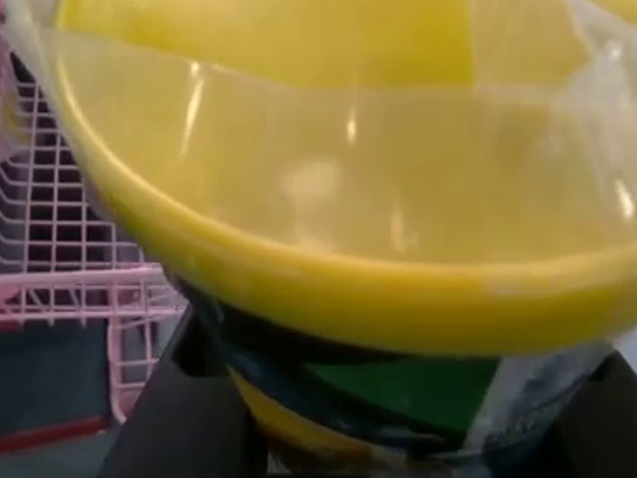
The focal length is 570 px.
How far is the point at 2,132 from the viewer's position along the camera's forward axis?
52.9cm

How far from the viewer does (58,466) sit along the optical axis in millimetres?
929

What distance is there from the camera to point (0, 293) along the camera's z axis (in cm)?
39.8

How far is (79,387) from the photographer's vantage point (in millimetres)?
934

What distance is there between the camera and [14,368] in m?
0.937

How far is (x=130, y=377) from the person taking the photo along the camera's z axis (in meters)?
0.987

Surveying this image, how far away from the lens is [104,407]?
0.933 m

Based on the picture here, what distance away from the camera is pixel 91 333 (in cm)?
96.5

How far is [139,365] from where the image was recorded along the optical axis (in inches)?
39.27
